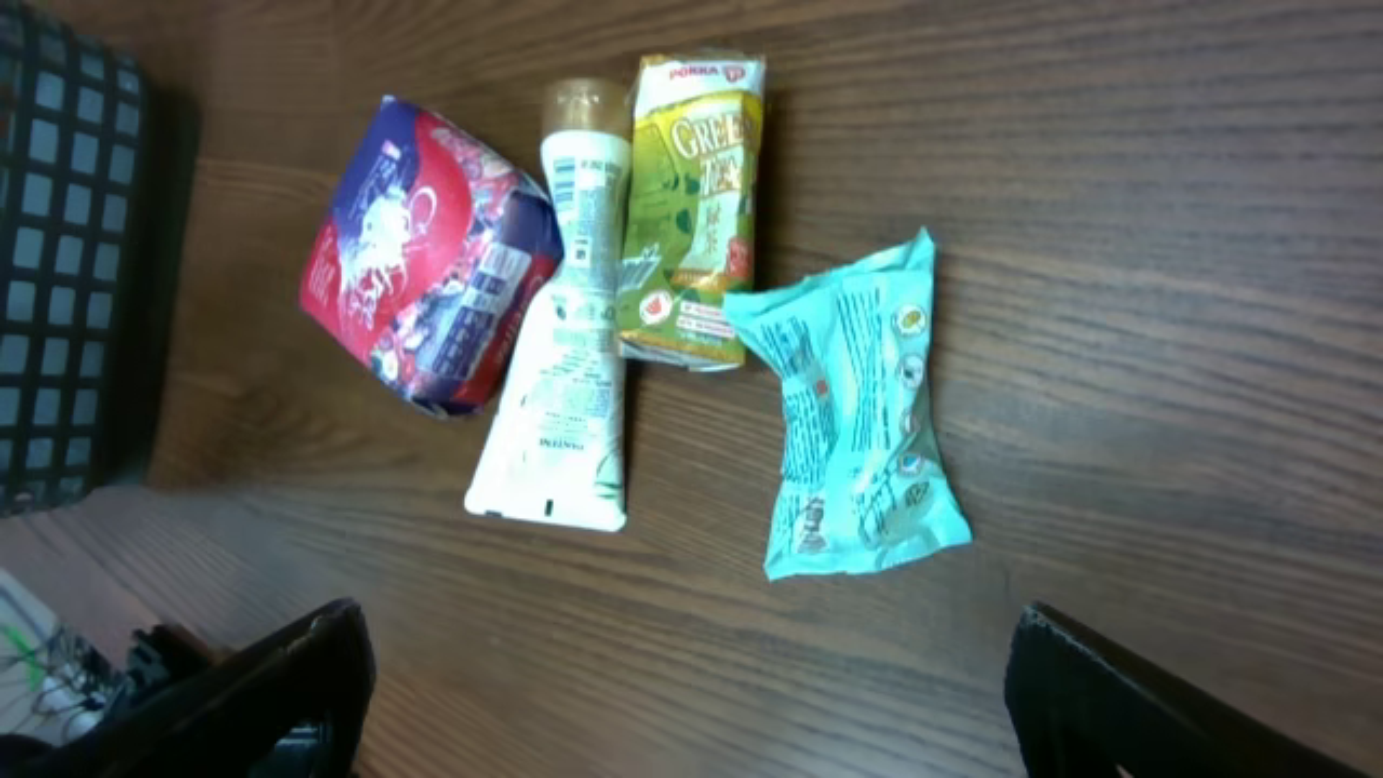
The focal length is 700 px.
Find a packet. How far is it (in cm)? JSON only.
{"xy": [837, 331], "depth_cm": 26.6}
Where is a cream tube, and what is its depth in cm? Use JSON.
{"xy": [549, 474], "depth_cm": 33.4}
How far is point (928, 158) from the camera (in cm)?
29.1
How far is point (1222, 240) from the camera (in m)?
0.24
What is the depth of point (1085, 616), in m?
0.25
